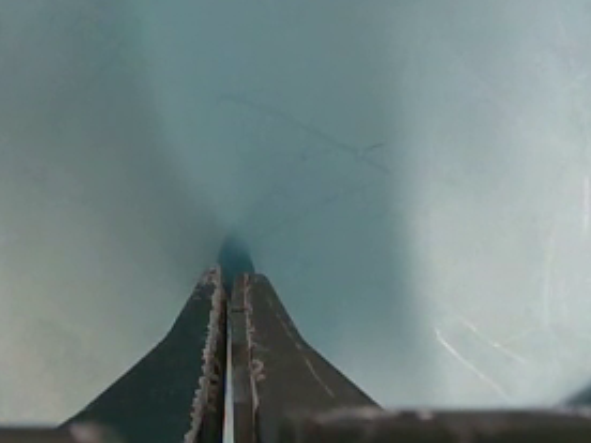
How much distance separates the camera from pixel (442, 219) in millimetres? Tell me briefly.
Along the camera's viewing axis, pixel (442, 219) is 172 mm out.
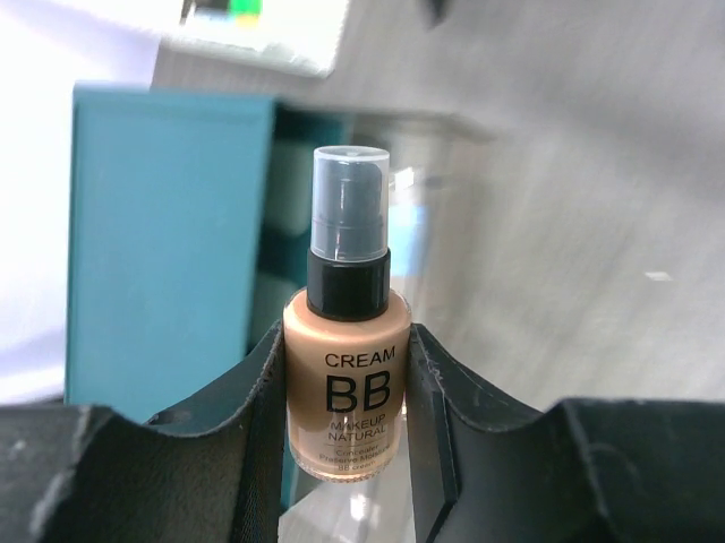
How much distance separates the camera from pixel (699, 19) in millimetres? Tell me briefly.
Along the camera's viewing axis, pixel (699, 19) is 271 mm out.
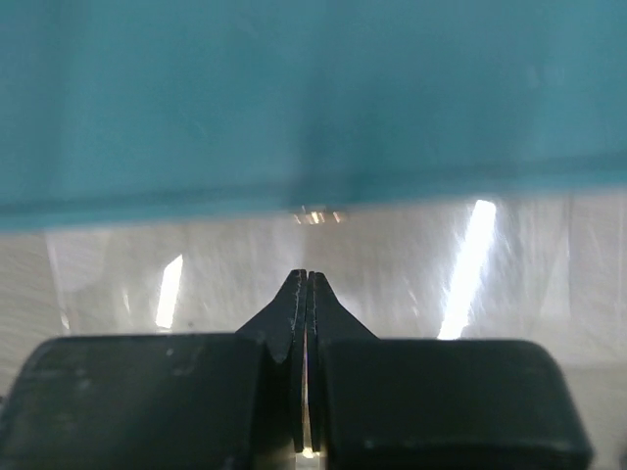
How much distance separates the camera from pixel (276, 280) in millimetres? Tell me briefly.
Along the camera's viewing axis, pixel (276, 280) is 304 mm out.
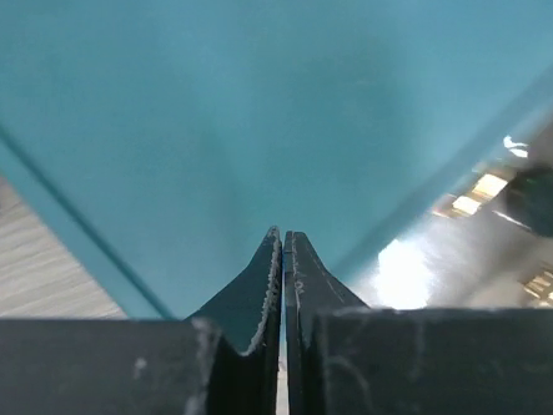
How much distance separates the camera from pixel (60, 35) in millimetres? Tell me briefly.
Along the camera's viewing axis, pixel (60, 35) is 237 mm out.
